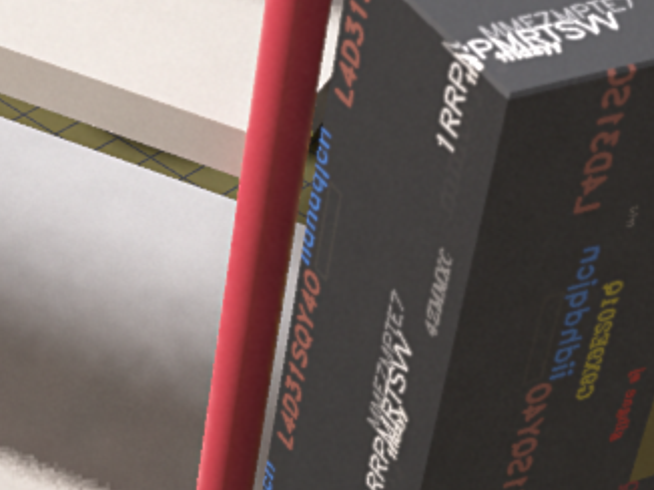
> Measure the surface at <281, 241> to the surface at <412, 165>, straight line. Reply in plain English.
The distance is about 10.9 cm.
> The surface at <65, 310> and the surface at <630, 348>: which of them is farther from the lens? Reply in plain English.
The surface at <65, 310> is deeper.
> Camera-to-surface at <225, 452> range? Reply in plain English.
58.7 cm, roughly.
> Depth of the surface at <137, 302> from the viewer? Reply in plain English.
The surface at <137, 302> sits about 77.2 cm away.
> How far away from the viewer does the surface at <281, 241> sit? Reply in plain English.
It's about 54.8 cm away.
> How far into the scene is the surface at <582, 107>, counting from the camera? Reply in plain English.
I'd estimate 42.4 cm.
